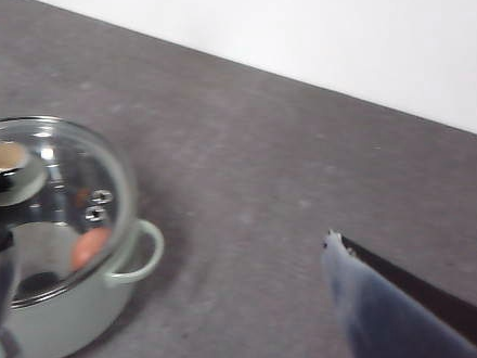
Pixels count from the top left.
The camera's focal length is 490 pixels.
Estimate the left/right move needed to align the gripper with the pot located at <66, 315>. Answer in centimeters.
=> Something like 9.3 centimeters left.
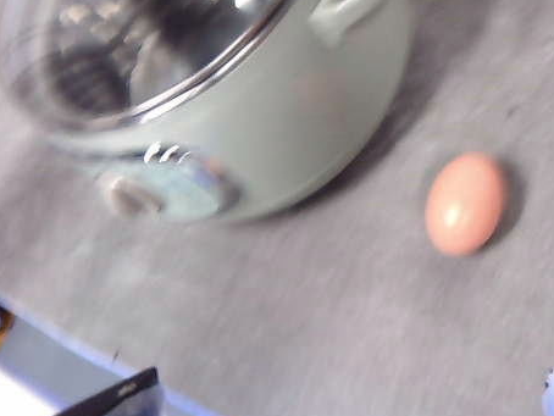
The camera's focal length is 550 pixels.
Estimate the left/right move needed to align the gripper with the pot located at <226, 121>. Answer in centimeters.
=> Something like 6.7 centimeters left.
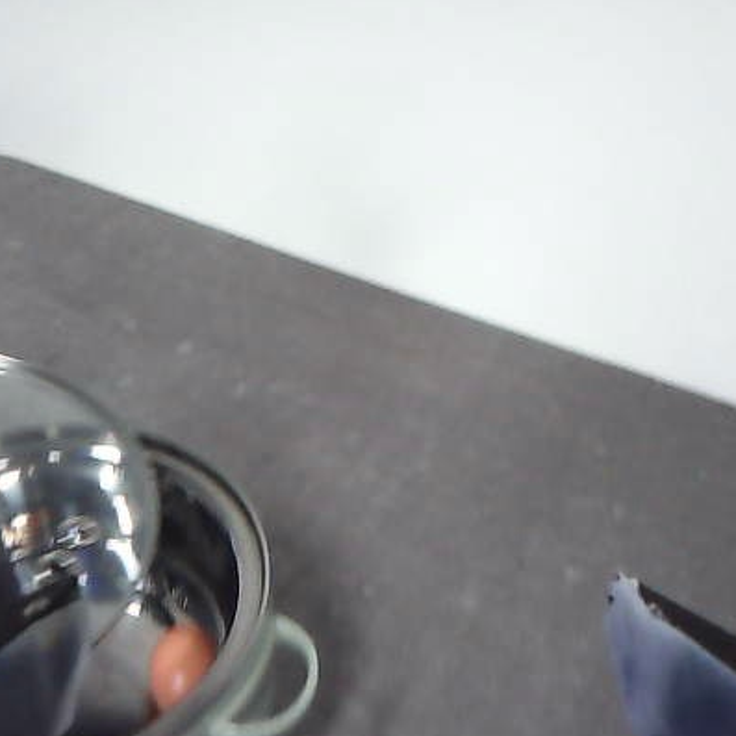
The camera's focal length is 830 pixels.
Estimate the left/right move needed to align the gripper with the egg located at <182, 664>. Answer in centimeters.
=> Something like 9.2 centimeters left.
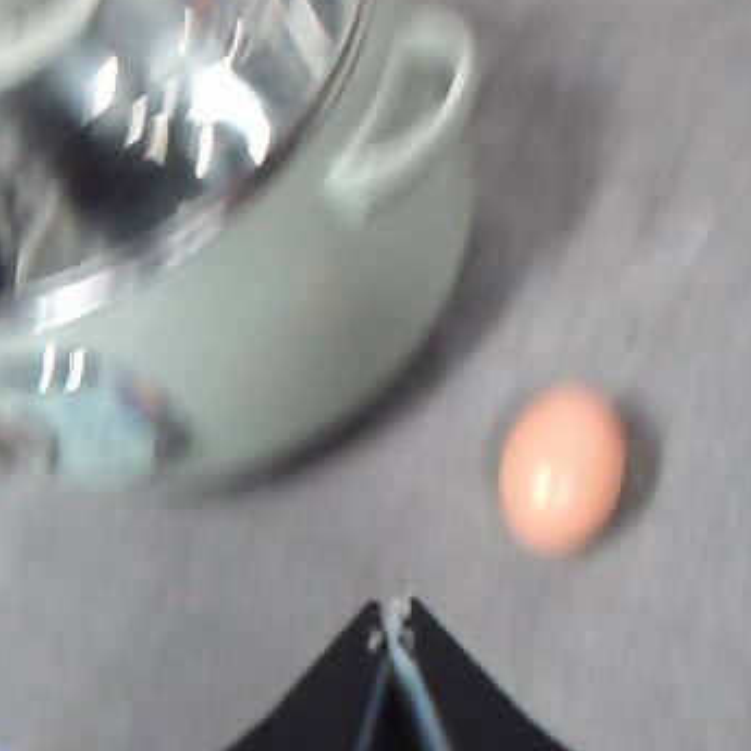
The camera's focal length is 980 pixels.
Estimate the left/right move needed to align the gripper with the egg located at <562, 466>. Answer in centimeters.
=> Something like 5.8 centimeters right.
